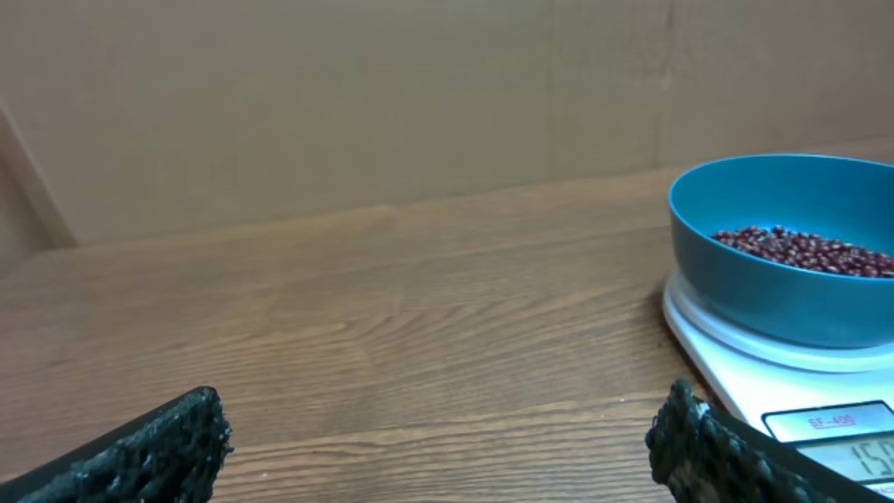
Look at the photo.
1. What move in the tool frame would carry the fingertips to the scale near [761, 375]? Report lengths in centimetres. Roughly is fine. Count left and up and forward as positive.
[-19, -11, 14]
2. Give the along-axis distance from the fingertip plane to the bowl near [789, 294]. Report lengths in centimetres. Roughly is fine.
13
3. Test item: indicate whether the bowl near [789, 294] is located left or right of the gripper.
right
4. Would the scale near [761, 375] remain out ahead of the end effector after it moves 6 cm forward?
Yes
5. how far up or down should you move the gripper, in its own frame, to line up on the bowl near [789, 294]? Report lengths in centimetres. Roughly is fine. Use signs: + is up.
-5
